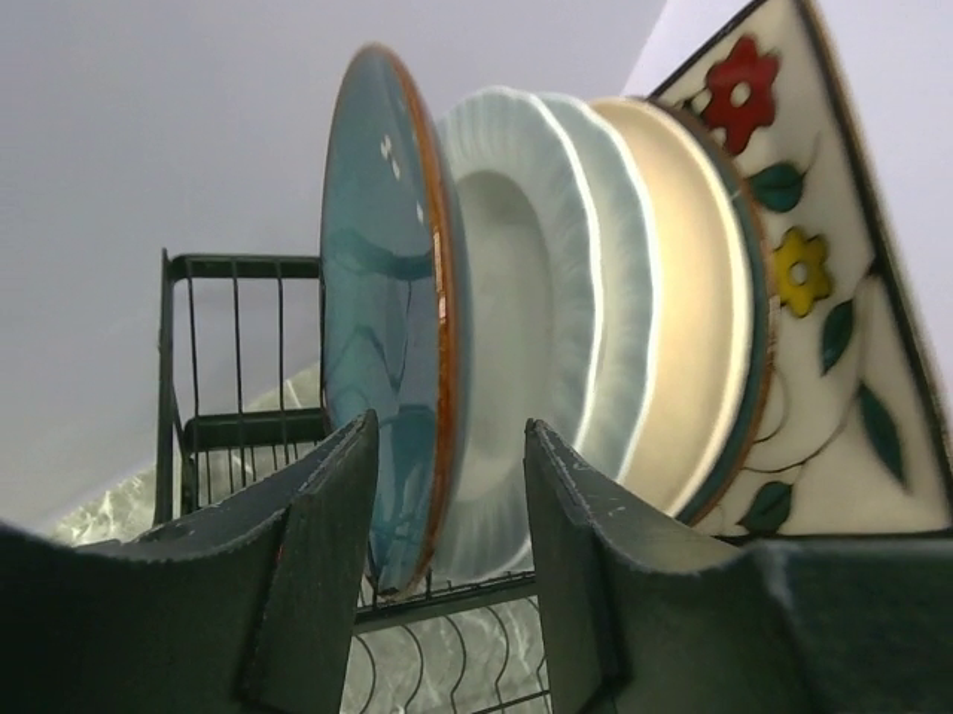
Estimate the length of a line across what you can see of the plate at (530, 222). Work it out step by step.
True size ≈ 17.1 cm
Edge pixels: (516, 568), (521, 93)
Apparent size = √((521 - 516)² + (568 - 93)²) = 475 px
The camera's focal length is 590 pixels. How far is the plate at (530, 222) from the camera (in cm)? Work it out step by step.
Depth = focal length × true size / apparent size = 590 × 17.1 / 475 = 21.2 cm
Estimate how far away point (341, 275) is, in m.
0.277
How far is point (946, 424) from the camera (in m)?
0.173
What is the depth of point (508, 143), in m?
0.224
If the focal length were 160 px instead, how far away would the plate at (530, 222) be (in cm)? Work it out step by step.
Depth = focal length × true size / apparent size = 160 × 17.1 / 475 = 5.8 cm
